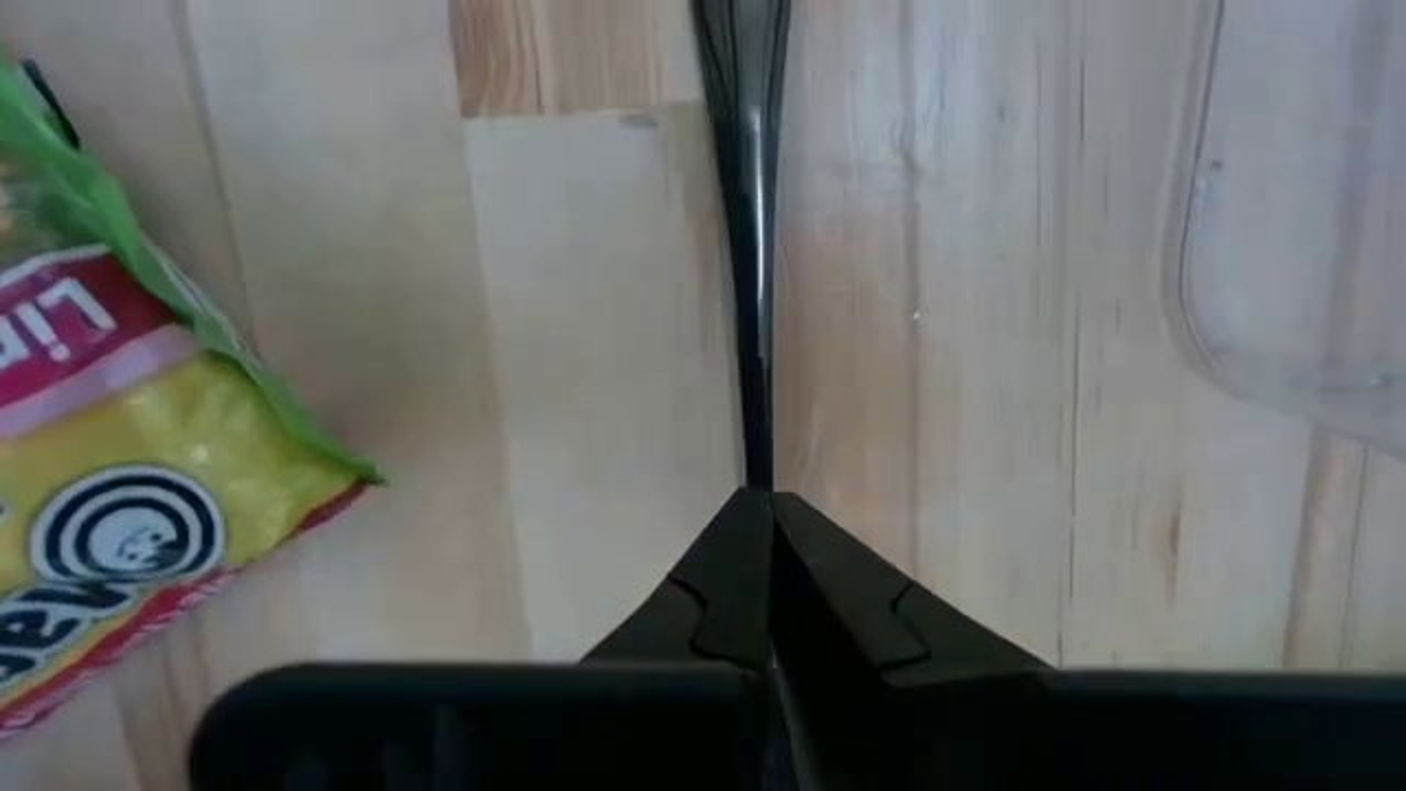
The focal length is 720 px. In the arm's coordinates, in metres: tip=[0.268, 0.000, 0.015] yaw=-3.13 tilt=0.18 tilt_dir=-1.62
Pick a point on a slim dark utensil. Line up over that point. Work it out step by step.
Slim dark utensil: pixel (754, 449)
Going straight down, the gripper lands at: (756, 468)
Offset right in the picture ≈ -0.001 m
Offset up in the picture ≈ 0.004 m
Picture right, in the arm's axes = (cos(yaw), sin(yaw)) = (cos(-3.13), sin(-3.13)) = (-1.000, -0.012)
Picture up, in the arm's axes = (-sin(yaw), cos(yaw)) = (0.012, -1.000)
Move = offset right × picture right + offset up × picture up = -0.001 × (-1.000, -0.012) + 0.004 × (0.012, -1.000) = (0.001, -0.004) m
Target = tip + move = (0.268, 0.000) + (0.001, -0.004) = (0.269, -0.004) m
Distance to move = √(0.001² + (-0.004)²) = 0.004 m
Lined up before moving (within 0.02 m)? 0.004 < 0.02, so yes
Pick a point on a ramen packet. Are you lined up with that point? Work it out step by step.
Ramen packet: pixel (132, 506)
Going straight down, the gripper lands at: (756, 468)
Offset right in the picture ≈ -0.099 m
Offset up in the picture ≈ 0.001 m
Picture right, in the arm's axes = (cos(yaw), sin(yaw)) = (cos(-3.13), sin(-3.13)) = (-1.000, -0.012)
Picture up, in the arm's axes = (-sin(yaw), cos(yaw)) = (0.012, -1.000)
Move = offset right × picture right + offset up × picture up = -0.099 × (-1.000, -0.012) + 0.001 × (0.012, -1.000) = (0.099, 0.000) m
Target = tip + move = (0.268, 0.000) + (0.099, 0.000) = (0.367, 0.000) m
Distance to move = √(0.099² + 0.000²) = 0.099 m
Lined up (within 0.02 m)? 0.099 ≥ 0.02, so no
